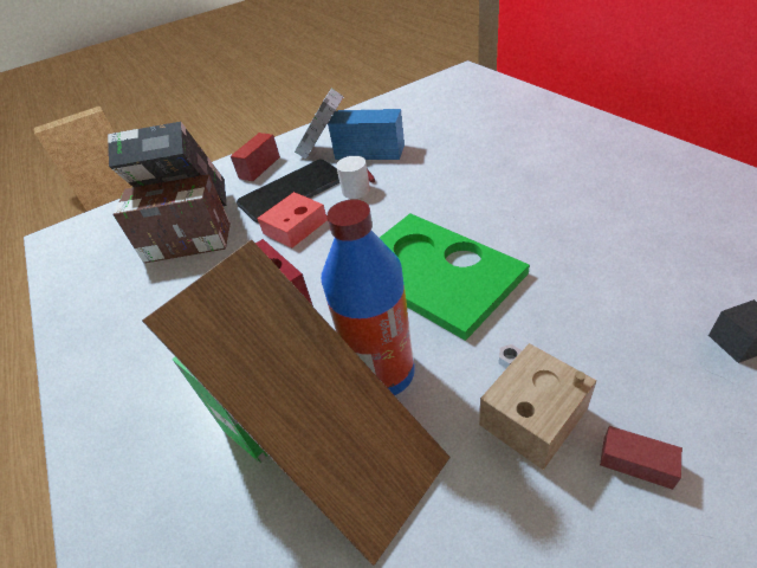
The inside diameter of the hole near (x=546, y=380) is 2.1 centimetres.
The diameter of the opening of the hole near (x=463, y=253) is 4.2 centimetres.
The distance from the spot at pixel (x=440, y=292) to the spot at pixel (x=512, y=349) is 9.6 centimetres.
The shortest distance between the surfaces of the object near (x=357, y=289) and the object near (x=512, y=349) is 7.7 centimetres.
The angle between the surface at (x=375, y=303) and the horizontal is 89°.
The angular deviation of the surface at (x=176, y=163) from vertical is 30°.
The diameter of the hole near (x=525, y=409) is 1.4 centimetres.
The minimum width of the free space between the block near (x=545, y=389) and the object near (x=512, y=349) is 0.7 centimetres.
